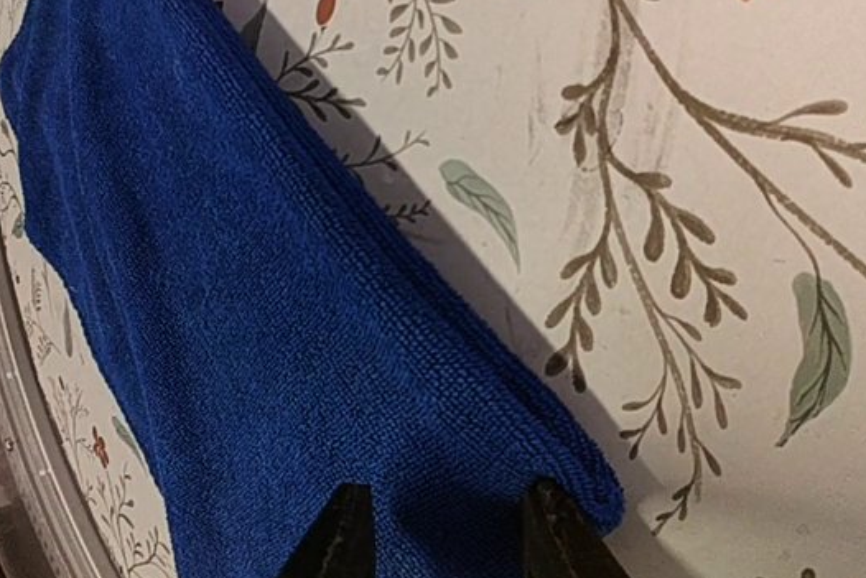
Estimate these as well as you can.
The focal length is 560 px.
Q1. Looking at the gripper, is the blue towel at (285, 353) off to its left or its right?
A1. The blue towel? left.

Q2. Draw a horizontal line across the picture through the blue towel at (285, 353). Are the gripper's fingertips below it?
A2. Yes.

